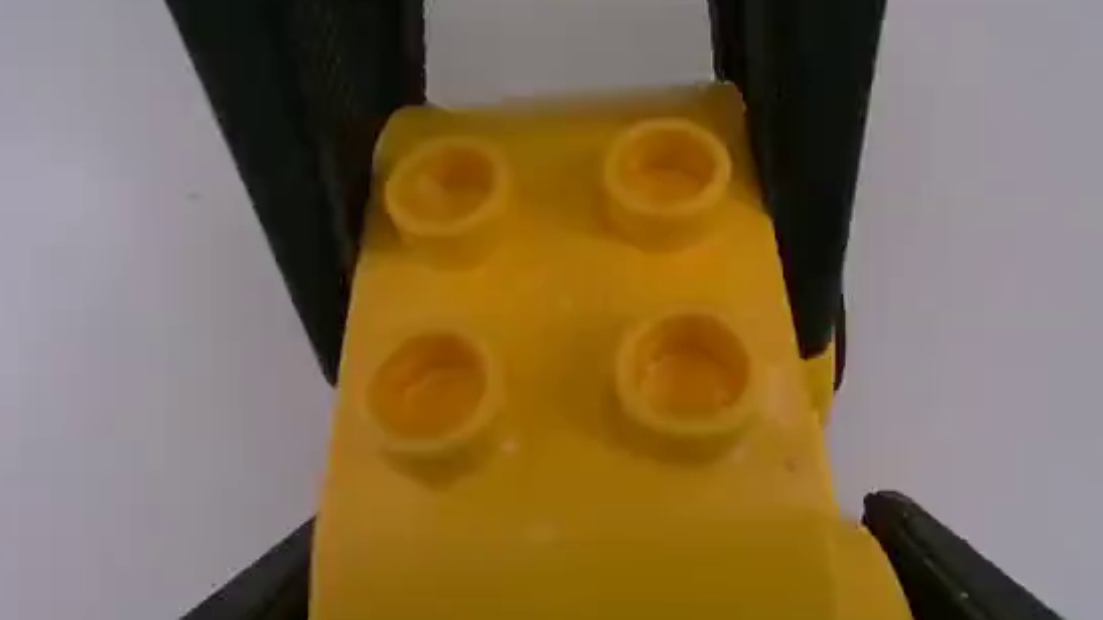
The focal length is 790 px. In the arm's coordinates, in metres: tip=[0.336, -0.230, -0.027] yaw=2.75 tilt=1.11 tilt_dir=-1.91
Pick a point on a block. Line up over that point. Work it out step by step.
Block: at (558, 306)
Going straight down, the gripper lands at: (618, 538)
Error right in the picture ≈ 0.000 m
Error up in the picture ≈ 0.006 m
Picture right, in the arm's axes = (cos(yaw), sin(yaw)) = (cos(2.75), sin(2.75)) = (-0.924, 0.382)
Picture up, in the arm's axes = (-sin(yaw), cos(yaw)) = (-0.382, -0.924)
Move = error right × picture right + error up × picture up = 0.000 × (-0.924, 0.382) + 0.006 × (-0.382, -0.924) = (-0.002, -0.006) m
Goal = tip + move = (0.336, -0.230) + (-0.002, -0.006) = (0.334, -0.236) m
Distance to move = √((-0.002)² + (-0.006)²) = 0.006 m
Lined up before moving (within 0.02 m)? 0.006 < 0.02, so yes
